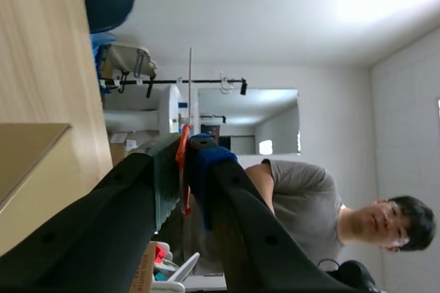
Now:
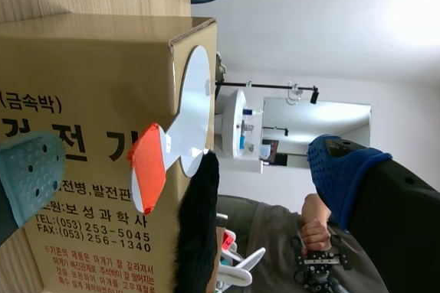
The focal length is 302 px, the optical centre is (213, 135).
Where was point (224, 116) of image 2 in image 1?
[160, 111]
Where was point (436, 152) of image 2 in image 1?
[356, 127]
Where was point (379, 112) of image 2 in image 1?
[306, 94]
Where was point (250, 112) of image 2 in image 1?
[185, 104]
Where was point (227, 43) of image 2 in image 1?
[155, 37]
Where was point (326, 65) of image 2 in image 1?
[254, 54]
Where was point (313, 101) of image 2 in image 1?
[242, 92]
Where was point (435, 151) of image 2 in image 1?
[354, 127]
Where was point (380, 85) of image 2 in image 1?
[305, 69]
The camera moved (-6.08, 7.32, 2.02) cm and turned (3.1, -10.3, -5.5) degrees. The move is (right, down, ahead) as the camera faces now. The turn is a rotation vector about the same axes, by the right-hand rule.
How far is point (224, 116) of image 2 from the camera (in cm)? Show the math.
Same point in image 1: (160, 111)
Lens distortion: small
With the camera's turn undone = (160, 111) rotated by (-3.1, 10.3, 5.5) degrees = (217, 125)
Shift in y = 125 − 116 = 9 px, too small to triangulate
Estimated depth ≈ 227.0 cm
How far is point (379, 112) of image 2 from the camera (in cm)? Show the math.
Same point in image 1: (306, 94)
Lens distortion: small
With the camera's turn undone = (306, 94) rotated by (-3.1, 10.3, 5.5) degrees = (372, 120)
Shift in y = 120 − 112 = 8 px, too small to triangulate
Estimated depth ≈ 241.2 cm
